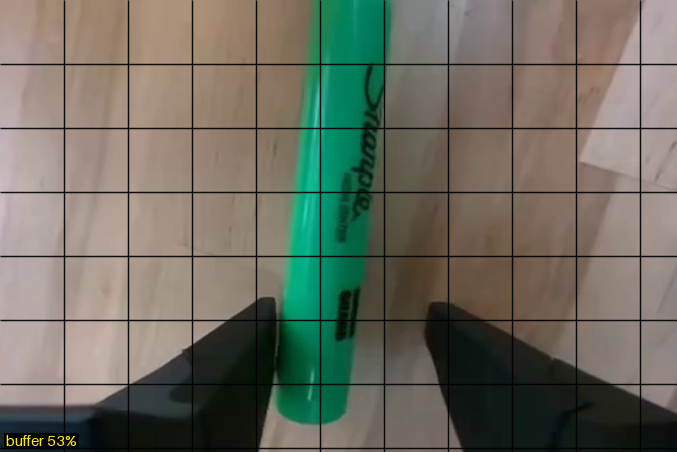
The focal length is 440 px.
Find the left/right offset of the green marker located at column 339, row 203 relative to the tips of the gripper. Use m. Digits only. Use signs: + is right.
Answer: -0.007
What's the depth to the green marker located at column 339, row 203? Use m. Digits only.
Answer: 0.085
